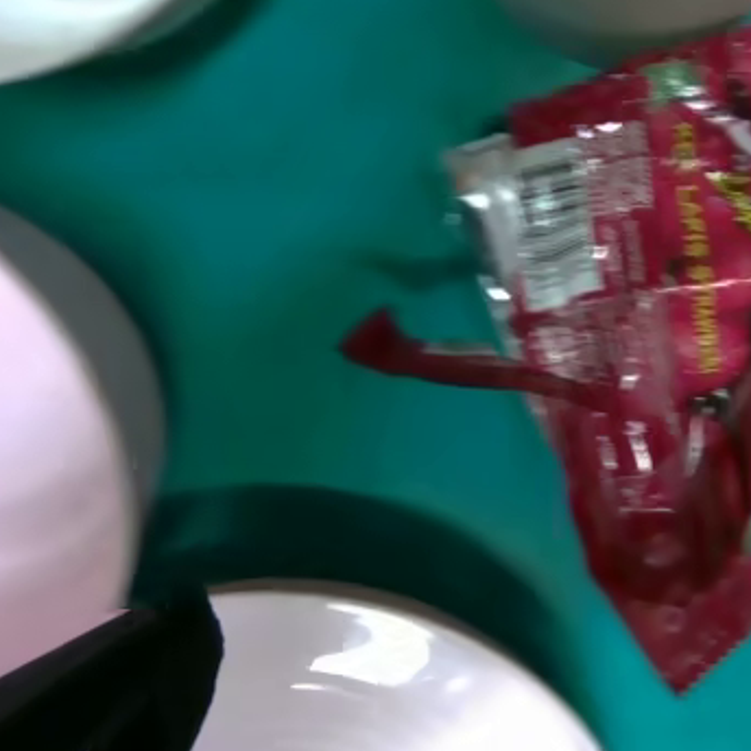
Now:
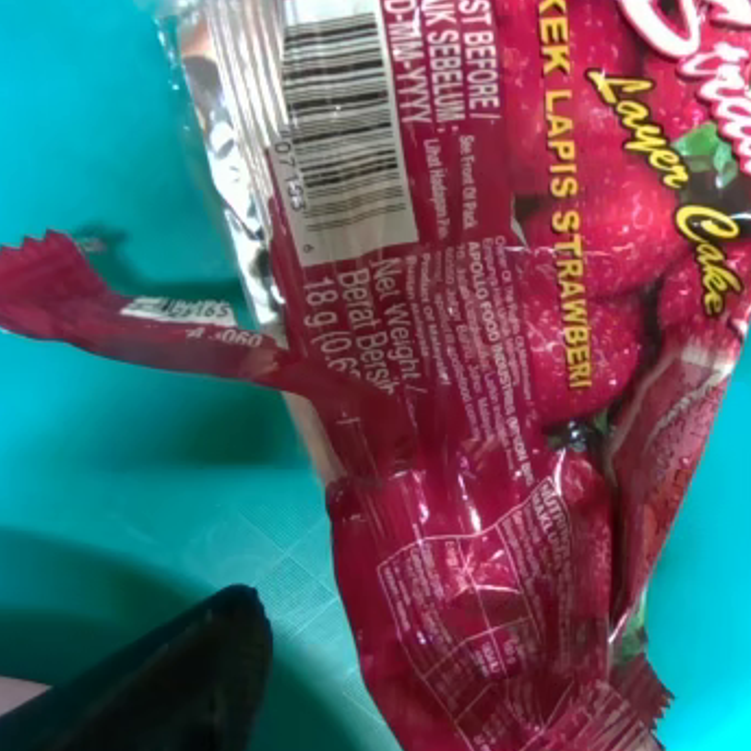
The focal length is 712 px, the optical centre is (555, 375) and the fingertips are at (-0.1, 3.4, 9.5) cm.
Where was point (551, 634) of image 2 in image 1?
[700, 538]
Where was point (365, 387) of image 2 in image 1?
[573, 385]
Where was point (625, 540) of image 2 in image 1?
[748, 473]
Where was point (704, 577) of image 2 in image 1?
out of view
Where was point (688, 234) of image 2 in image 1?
out of view
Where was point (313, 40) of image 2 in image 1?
[535, 175]
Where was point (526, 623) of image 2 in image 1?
[683, 532]
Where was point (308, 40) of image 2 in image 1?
[532, 176]
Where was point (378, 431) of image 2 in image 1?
[581, 412]
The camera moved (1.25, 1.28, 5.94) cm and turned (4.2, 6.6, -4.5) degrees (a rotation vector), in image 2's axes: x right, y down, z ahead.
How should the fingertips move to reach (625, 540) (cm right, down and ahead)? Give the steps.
In image 1: (748, 473)
Lens distortion: small
Corrected for the turn = (748, 473) rotated by (-4.2, -6.6, 4.5) degrees = (654, 535)
Parallax in x = 654 - 625 = 29 px
Pixels from centre = 654 - 555 = 99 px
Depth = (focal length * move right - pixels from centre * move ahead) / parallax = (712 * 1.25 - 99 * 5.94) / 29 = (890 - 588.06) / 29 = 301.94 / 29 = 10.4 cm
Right of the camera = (x - centre x) * depth / focal length = (625 - 555) * 10.4 / 712 = 1.0 cm
Down from the camera = (y - centre y) * depth / focal length = (540 - 375) * 10.4 / 712 = 2.4 cm
From the fingertips = (right, down, depth) - fingertips = (1.0, 2.4, 10.4) - (-0.1, 3.4, 9.5) = (1.1, -1.0, 0.9) cm
Would closing now pinch that exact spot? maybe
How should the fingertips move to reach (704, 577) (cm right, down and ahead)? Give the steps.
In image 1: out of view, so can't triangulate
Depth ≈ 14.2 cm
Right of the camera = (x - centre x) * depth / focal length = (704 - 555) * 14.2 / 712 = 3.0 cm
Down from the camera = (y - centre y) * depth / focal length = (577 - 375) * 14.2 / 712 = 4.0 cm
From the fingertips = (right, down, depth) - fingertips = (3.0, 4.0, 14.2) - (-0.1, 3.4, 9.5) = (3.1, 0.6, 4.7) cm
Would closing now pinch that exact spot? no
